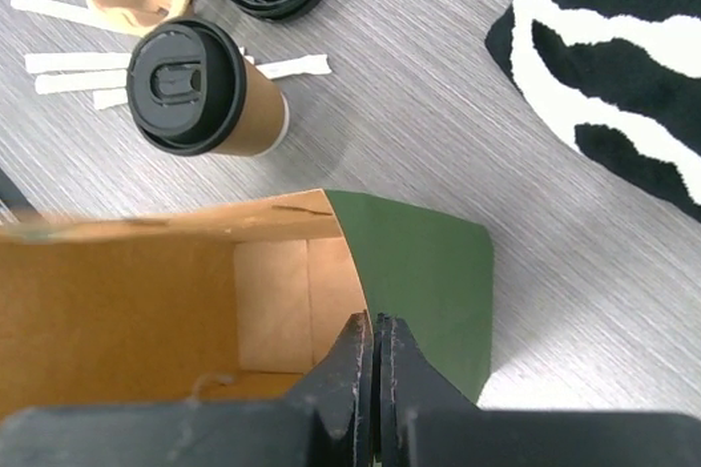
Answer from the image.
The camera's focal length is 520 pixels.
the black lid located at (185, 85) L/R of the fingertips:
left
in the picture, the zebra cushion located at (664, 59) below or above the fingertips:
above
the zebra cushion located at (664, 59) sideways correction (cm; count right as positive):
15
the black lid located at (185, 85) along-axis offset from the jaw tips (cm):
21
